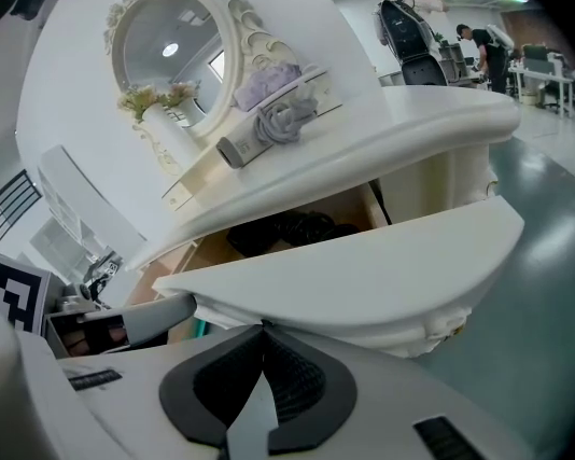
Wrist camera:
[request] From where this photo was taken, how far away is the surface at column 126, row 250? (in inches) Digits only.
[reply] 35
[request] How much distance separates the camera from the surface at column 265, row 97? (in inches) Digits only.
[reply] 12
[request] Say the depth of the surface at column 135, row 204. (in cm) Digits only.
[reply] 79
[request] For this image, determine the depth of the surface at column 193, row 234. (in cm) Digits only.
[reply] 21
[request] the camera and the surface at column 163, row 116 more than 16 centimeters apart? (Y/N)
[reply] Y
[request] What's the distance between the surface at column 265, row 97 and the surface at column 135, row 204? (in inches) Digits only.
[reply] 42
